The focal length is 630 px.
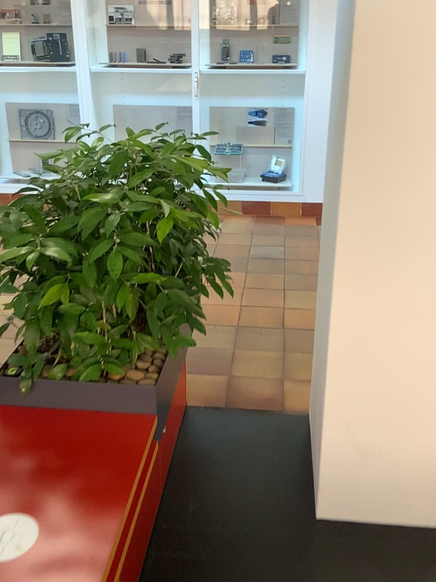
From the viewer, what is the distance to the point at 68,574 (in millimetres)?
1380

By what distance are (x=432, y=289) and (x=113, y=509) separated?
3.34 feet

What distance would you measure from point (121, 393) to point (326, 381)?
0.61m

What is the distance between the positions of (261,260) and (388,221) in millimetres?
2536

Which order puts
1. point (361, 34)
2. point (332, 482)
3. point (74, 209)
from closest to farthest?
1. point (361, 34)
2. point (74, 209)
3. point (332, 482)

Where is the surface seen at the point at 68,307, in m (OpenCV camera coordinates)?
(-0.42, 0.05, 1.78)

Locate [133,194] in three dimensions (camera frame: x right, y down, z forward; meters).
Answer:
(-0.24, -0.27, 1.78)

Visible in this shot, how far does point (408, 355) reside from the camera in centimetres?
183

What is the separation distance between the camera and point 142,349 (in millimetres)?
1995

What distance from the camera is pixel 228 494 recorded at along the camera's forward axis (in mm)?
2234

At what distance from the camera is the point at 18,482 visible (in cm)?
163

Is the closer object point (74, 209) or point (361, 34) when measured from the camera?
point (361, 34)

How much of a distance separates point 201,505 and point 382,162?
1295mm

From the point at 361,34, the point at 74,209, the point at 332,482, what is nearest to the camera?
the point at 361,34

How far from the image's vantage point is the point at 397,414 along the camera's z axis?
1914 millimetres

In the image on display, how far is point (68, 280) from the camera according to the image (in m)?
1.82

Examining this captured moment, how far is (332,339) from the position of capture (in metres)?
1.82

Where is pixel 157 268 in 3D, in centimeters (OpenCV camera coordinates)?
(-21, -8, 220)

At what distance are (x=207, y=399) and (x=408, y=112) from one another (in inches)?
63.1

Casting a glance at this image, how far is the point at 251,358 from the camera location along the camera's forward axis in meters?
3.05

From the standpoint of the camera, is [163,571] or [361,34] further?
[163,571]

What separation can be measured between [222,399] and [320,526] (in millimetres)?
792
